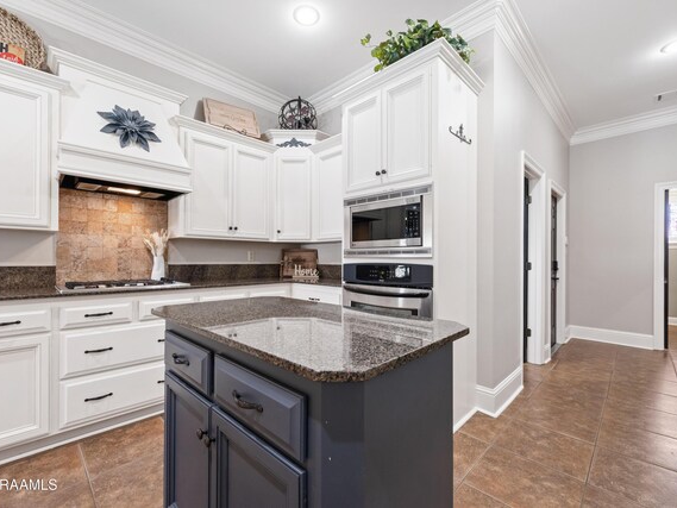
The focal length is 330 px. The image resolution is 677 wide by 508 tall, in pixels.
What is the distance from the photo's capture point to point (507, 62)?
8.80ft

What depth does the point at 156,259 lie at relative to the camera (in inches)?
116

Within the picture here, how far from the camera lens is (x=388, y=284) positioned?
2.36m

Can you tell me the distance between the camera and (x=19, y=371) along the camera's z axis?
1.89 metres

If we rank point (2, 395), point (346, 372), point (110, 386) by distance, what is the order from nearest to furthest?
point (346, 372), point (2, 395), point (110, 386)

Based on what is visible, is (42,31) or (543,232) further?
(543,232)

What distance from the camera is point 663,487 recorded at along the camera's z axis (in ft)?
5.70

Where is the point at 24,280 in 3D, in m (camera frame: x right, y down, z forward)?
(-2.26, 0.19, 2.35)

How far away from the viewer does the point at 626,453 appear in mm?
2018

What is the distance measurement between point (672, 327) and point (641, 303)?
1826 mm

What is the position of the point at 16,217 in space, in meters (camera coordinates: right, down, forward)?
(-2.10, -0.24, 2.11)

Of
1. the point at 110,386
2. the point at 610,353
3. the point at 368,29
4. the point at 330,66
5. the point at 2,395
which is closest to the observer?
the point at 2,395

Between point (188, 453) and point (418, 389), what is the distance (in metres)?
0.90

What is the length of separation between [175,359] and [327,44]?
291 centimetres

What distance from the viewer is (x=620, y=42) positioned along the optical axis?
2883 millimetres

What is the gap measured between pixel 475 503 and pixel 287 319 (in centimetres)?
133

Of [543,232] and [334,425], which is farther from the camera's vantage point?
[543,232]

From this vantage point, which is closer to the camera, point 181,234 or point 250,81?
point 181,234

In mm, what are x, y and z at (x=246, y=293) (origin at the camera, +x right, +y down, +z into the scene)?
(-850, 363, 3053)

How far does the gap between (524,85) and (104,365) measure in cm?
409

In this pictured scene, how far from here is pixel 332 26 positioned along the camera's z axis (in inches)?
108

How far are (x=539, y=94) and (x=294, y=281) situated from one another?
3201 millimetres

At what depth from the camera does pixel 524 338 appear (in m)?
3.72
